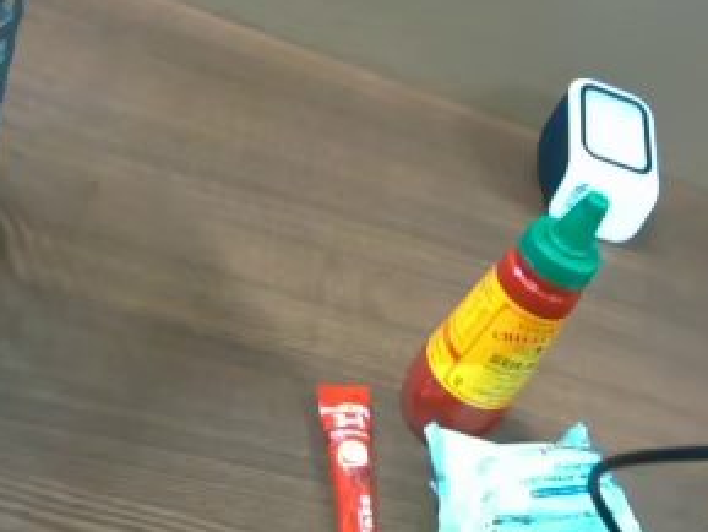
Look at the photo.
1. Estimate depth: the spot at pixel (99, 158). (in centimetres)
Maybe 55.3 cm.
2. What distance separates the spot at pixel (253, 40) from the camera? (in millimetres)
The depth is 737 mm.
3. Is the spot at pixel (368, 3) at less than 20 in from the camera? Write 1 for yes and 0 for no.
0
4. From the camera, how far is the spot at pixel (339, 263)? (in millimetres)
Estimated at 567 mm.
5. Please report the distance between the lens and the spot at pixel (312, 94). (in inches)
It's 27.9 in away.
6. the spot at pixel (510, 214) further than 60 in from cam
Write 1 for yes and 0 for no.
0
